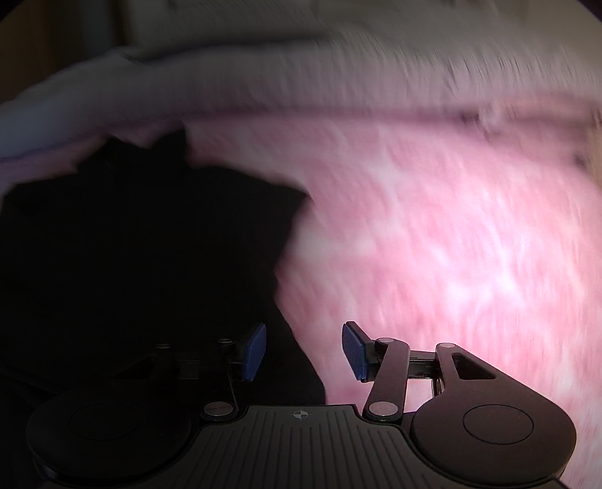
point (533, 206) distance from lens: 0.234 meters
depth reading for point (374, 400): 0.061 meters
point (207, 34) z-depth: 0.285 meters
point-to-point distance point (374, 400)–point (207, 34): 0.454 meters
